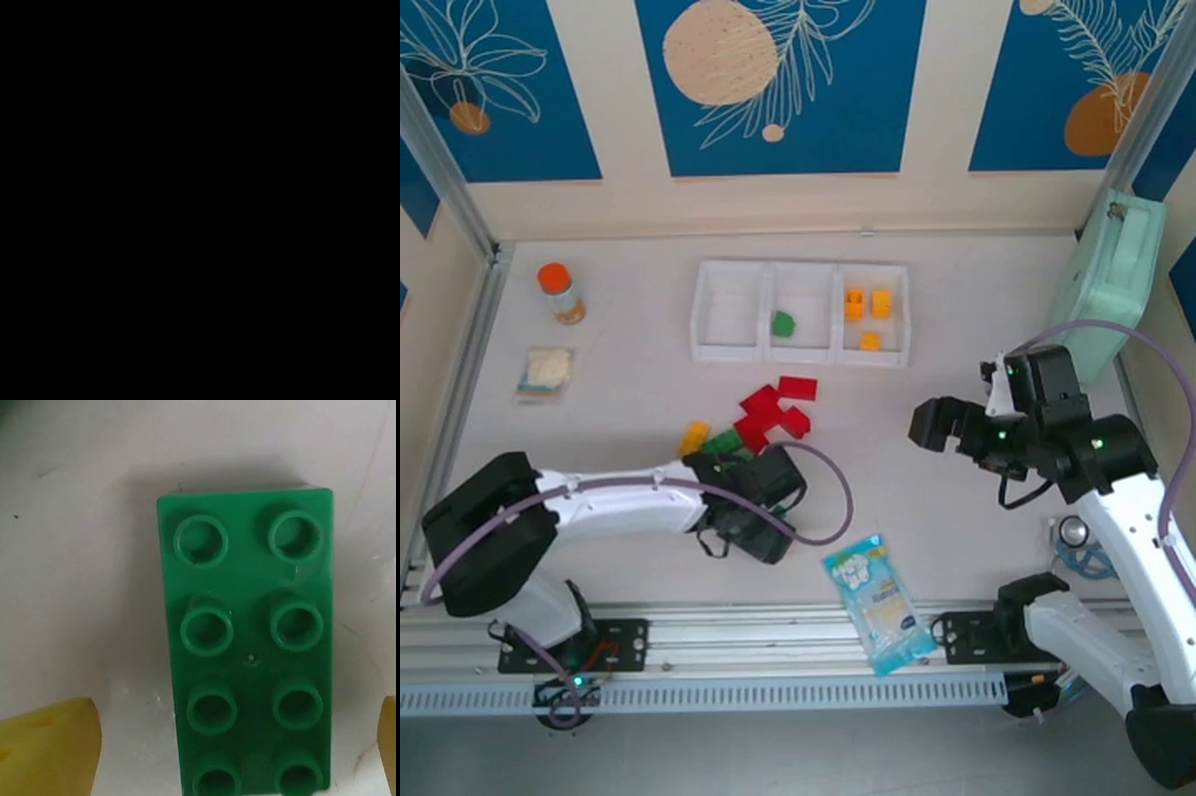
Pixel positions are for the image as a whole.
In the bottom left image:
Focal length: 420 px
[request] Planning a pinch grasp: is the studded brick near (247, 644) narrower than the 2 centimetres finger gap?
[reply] no
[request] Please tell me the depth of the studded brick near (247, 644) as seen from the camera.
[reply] 8.0 centimetres
